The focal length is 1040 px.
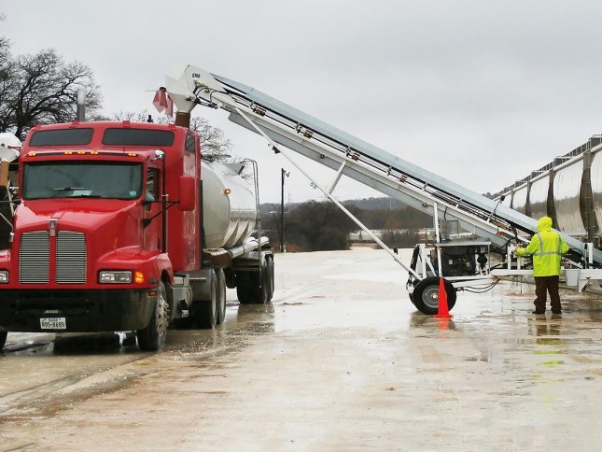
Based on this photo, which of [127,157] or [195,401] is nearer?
[195,401]

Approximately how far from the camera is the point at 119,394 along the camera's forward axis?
1046cm

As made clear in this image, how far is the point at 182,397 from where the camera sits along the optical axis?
10.2 meters

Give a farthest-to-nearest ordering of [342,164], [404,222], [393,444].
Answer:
[404,222], [342,164], [393,444]

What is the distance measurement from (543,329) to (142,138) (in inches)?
286

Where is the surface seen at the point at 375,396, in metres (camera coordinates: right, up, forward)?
(0.73, -1.66, 10.10)

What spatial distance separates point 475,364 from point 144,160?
18.6 feet

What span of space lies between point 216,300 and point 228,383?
24.0 feet

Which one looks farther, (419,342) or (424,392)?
(419,342)

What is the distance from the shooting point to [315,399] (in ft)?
32.8

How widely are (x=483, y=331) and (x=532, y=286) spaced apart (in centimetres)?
1651

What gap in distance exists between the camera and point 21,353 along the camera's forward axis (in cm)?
1470

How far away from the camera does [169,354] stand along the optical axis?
46.6ft

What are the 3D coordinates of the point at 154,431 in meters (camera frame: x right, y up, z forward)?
(-1.18, -1.66, 8.42)

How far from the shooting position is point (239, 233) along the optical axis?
855 inches

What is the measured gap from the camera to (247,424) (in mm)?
8687

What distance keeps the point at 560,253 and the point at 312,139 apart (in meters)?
5.42

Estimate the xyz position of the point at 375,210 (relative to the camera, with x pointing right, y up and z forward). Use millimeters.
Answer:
(5609, 1157, 77992)

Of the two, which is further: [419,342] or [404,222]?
[404,222]

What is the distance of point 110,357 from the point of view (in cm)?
1405

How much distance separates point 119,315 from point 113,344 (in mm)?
2119

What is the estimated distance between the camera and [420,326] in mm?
17957

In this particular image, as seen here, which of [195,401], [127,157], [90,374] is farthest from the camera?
[127,157]
